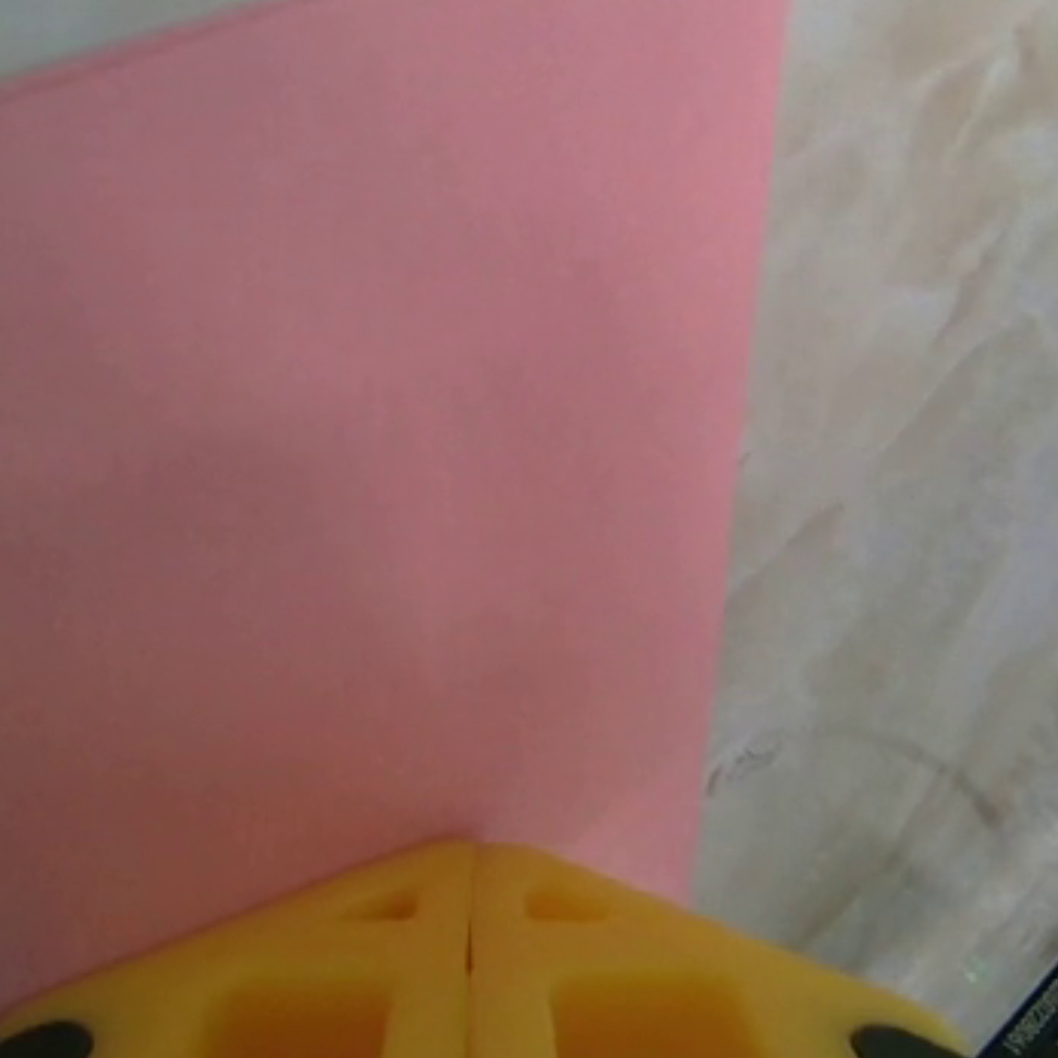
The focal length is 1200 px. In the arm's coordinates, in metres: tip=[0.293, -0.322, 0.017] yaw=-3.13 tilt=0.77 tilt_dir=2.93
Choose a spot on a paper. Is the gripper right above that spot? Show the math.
Paper: at (138, 484)
Spot straight below the gripper: (464, 894)
Offset right in the image ≈ -0.020 m
Offset up in the image ≈ 0.050 m
Image right, in the arm's axes = (cos(yaw), sin(yaw)) = (cos(-3.13), sin(-3.13)) = (-1.000, -0.012)
Image up, in the arm's axes = (-sin(yaw), cos(yaw)) = (0.012, -1.000)
Move = offset right * image right + offset up * image up = -0.020 * (-1.000, -0.012) + 0.050 * (0.012, -1.000) = (0.021, -0.050) m
Target = tip + move = (0.293, -0.322) + (0.021, -0.050) = (0.314, -0.372) m
Length of the move = sqrt(0.021^2 + (-0.050)^2) = 0.054 m
Lined up (within 0.02 m)? 0.054 >= 0.02, so no
